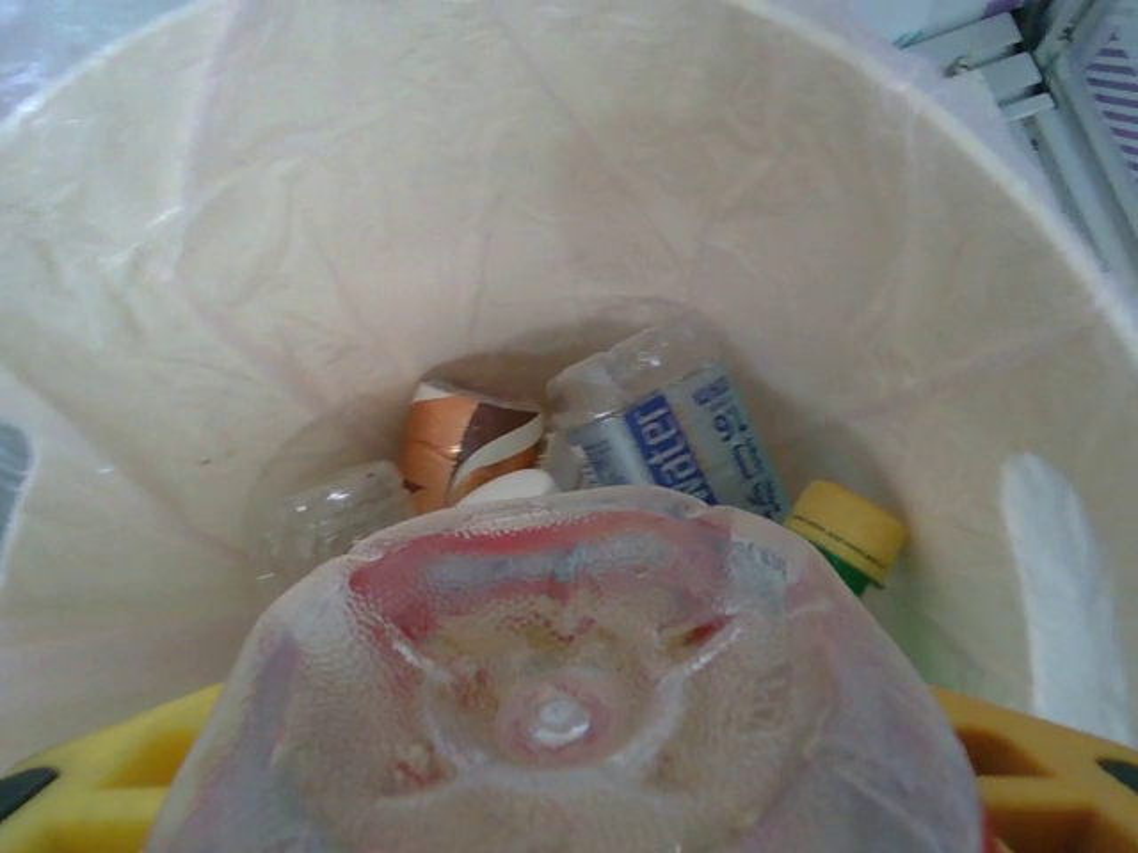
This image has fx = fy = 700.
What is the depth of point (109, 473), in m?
0.211
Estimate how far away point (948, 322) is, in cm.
13.6
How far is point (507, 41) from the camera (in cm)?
13.9
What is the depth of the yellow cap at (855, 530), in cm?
17.8
